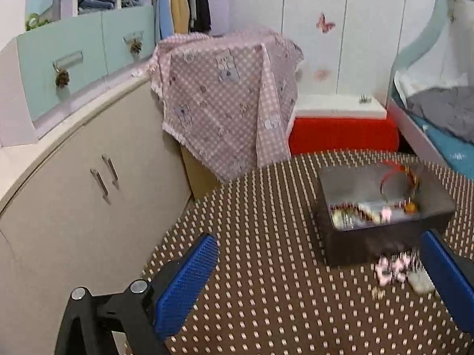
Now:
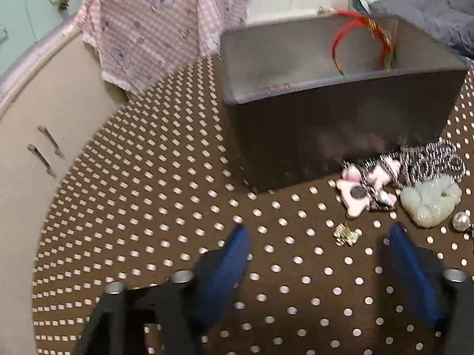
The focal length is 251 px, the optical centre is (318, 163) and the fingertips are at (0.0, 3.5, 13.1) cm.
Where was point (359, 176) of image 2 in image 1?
[387, 263]
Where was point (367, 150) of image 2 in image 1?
[393, 249]
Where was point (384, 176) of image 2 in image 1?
[400, 265]
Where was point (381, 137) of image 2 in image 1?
[401, 243]
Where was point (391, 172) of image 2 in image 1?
[404, 263]
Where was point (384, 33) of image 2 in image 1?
[414, 175]
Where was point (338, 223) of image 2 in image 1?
[374, 287]
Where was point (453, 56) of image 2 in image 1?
[450, 201]
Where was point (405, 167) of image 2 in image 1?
[413, 261]
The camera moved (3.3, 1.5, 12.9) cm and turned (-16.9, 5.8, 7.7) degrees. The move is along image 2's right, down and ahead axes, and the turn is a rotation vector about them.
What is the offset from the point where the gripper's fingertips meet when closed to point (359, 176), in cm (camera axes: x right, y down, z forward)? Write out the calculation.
Match in image 1: (387, 263)
Lens distortion: too large to triangulate
Estimated depth ≈ 14.5 cm
Right of the camera = (x - centre x) · depth / focal length = (359 - 318) · 14.5 / 251 = 2.4 cm
Down from the camera = (y - centre y) · depth / focal length = (176 - 163) · 14.5 / 251 = 0.8 cm
Offset = (right, down, depth) - fingertips = (2.4, 0.8, 14.5) - (0.0, 3.5, 13.1) = (2.4, -2.7, 1.4) cm
Would closing now pinch that exact spot? no
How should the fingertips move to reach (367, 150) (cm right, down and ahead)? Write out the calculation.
Match in image 1: (393, 249)
Lens distortion: too large to triangulate
Estimated depth ≈ 14.9 cm
Right of the camera = (x - centre x) · depth / focal length = (367 - 318) · 14.9 / 251 = 2.9 cm
Down from the camera = (y - centre y) · depth / focal length = (150 - 163) · 14.9 / 251 = -0.8 cm
Offset = (right, down, depth) - fingertips = (2.9, -0.8, 14.9) - (0.0, 3.5, 13.1) = (2.9, -4.3, 1.8) cm
Would closing now pinch that exact spot? no
